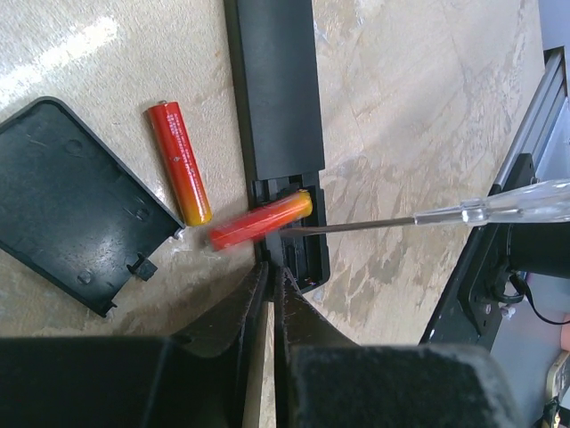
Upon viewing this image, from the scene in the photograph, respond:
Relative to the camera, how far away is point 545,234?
305 millimetres

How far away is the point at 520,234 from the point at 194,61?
1.062ft

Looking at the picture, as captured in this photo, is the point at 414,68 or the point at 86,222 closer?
the point at 86,222

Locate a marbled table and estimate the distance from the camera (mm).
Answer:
(401, 134), 225 mm

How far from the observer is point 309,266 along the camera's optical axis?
16.7 centimetres

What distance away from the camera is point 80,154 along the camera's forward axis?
3.98 inches

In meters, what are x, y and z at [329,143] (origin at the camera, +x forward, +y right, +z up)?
(0.179, 0.020, 0.038)

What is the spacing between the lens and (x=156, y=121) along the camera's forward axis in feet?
0.37

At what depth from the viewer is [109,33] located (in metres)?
0.11

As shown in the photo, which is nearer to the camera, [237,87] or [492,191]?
[237,87]

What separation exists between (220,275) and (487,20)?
0.33m

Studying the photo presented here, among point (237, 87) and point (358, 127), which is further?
point (358, 127)

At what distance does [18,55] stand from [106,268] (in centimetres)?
6.4

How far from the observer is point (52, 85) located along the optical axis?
99mm

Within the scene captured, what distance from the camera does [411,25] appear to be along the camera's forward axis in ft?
0.73

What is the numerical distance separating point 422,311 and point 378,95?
165mm

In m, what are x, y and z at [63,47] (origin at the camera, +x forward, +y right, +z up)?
(0.100, -0.066, 0.049)

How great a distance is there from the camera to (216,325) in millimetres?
84

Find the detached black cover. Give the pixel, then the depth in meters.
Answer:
(76, 209), 0.102 meters

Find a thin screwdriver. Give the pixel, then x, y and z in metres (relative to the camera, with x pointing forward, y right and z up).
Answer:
[427, 217], at (0.117, 0.046, 0.000)
